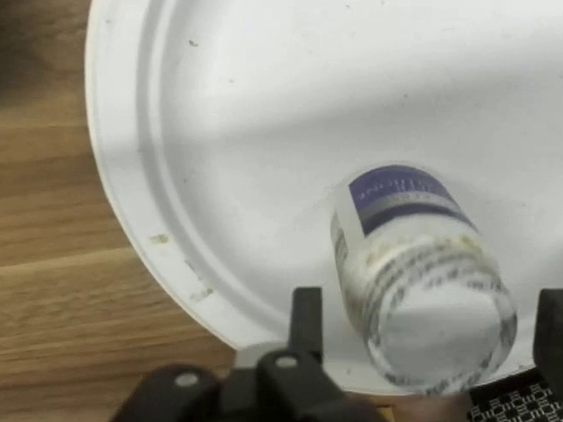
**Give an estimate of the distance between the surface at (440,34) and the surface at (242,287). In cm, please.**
11.4cm

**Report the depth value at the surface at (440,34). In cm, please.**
21.2cm

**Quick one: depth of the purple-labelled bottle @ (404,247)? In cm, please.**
16.4cm

